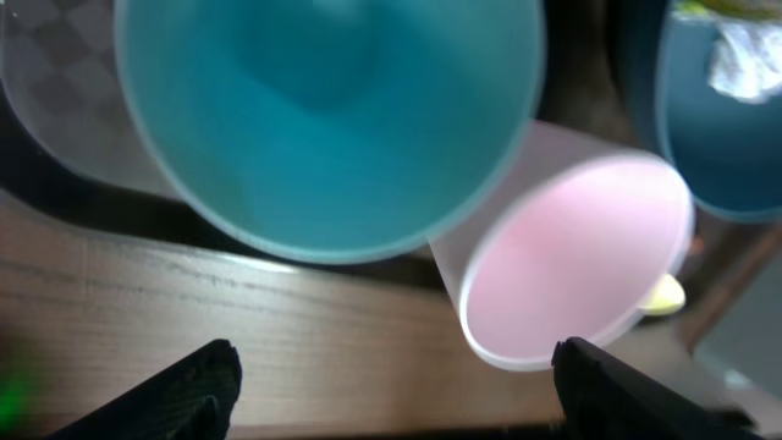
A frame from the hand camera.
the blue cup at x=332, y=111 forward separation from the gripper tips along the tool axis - 8 cm
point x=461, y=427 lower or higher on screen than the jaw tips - Lower
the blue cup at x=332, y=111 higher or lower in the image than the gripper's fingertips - Higher
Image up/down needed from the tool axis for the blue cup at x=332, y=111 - Up
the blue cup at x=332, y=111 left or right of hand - Left
